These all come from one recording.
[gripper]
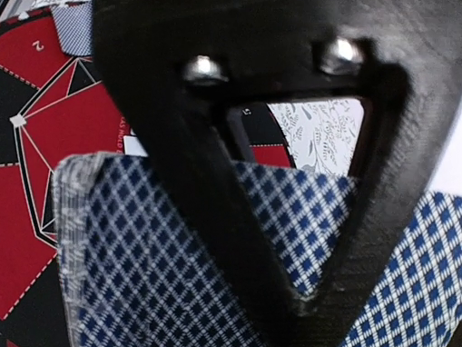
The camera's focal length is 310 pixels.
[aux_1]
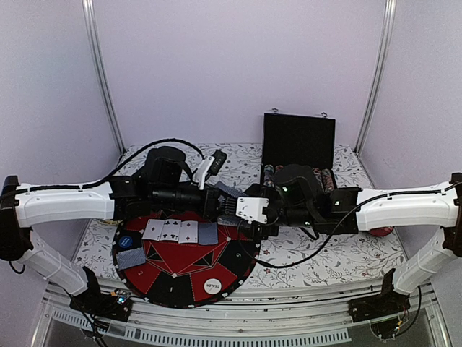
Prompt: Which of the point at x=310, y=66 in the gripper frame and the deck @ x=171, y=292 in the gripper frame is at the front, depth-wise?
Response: the point at x=310, y=66 in the gripper frame

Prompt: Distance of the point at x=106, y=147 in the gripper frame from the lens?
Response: around 29.6 centimeters

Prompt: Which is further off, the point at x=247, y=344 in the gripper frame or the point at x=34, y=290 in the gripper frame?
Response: the point at x=34, y=290 in the gripper frame

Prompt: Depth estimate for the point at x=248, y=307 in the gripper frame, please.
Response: around 6.5 centimeters

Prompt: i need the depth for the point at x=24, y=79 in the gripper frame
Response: around 26.2 centimeters

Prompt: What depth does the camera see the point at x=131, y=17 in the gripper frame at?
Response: around 4.4 centimeters

